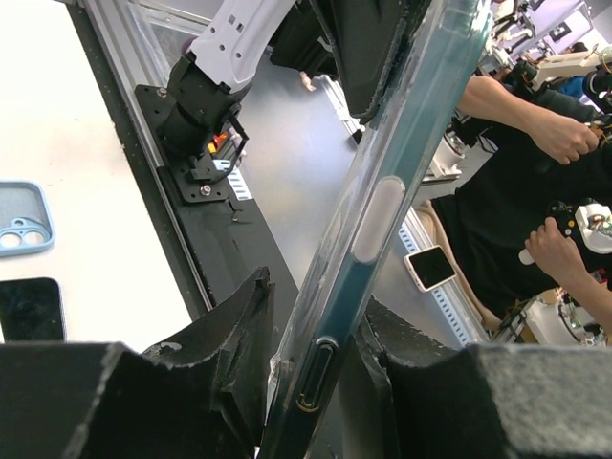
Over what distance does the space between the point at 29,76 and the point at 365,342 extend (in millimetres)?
479

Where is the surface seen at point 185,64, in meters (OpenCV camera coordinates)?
(-0.136, -0.188, 0.416)

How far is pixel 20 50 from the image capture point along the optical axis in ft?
1.32

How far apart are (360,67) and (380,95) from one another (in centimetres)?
1.3

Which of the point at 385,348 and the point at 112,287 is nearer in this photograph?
the point at 385,348

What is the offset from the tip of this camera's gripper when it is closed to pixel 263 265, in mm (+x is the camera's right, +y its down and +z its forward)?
(-56, 24, 337)

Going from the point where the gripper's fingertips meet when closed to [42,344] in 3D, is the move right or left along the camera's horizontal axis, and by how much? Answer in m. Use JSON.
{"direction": "left", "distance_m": 0.025}

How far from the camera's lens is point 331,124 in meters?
0.76

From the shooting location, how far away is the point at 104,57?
48.8 centimetres

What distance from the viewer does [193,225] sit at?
448mm

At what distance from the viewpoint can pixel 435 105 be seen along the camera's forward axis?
0.08m

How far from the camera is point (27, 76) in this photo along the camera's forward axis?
1.286 ft

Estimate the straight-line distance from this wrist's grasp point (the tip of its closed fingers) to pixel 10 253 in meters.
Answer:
0.30

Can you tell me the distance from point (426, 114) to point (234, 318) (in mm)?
66

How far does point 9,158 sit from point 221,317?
0.37m

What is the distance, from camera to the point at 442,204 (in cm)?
99.9

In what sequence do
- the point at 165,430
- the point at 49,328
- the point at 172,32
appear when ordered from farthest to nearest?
the point at 172,32 → the point at 49,328 → the point at 165,430

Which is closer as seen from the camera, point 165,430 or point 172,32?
point 165,430

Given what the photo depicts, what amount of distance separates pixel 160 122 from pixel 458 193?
81.1 centimetres

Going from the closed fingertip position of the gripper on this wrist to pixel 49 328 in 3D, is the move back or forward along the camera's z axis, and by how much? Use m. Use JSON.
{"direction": "forward", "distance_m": 0.158}

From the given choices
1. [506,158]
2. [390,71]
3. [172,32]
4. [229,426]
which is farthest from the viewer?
[506,158]

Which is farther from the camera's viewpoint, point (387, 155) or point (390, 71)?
point (390, 71)

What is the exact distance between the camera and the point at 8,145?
349mm

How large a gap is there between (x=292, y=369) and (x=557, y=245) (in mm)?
827

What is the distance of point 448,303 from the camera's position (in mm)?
731

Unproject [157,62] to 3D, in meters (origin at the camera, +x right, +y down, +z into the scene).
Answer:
(-0.210, -0.239, 0.523)

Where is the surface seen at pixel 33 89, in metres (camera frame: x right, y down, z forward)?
(-0.287, -0.151, 0.390)
